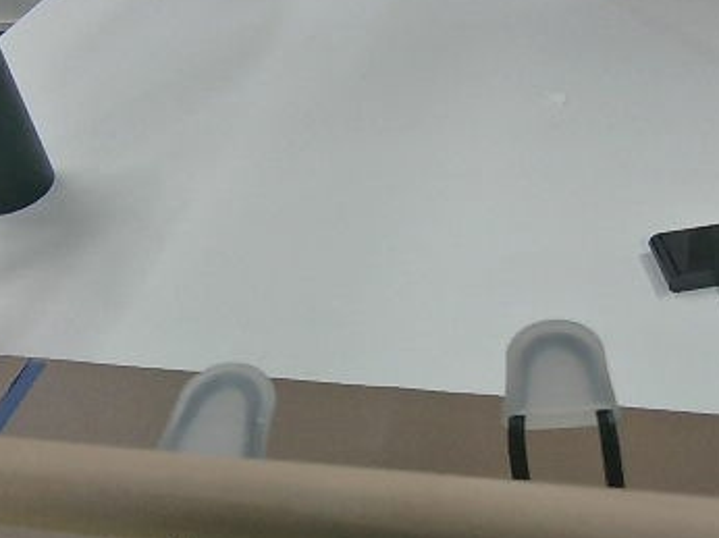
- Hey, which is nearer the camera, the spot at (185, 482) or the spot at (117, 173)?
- I'd say the spot at (185, 482).
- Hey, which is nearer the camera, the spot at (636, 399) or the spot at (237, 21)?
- I'd say the spot at (636, 399).
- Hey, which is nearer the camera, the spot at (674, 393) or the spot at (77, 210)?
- I'd say the spot at (674, 393).
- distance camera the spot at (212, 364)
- Maybe 58.8 cm.
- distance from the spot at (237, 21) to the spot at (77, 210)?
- Close to 31.3 cm.
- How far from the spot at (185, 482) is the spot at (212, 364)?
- Looks like 44.3 cm.
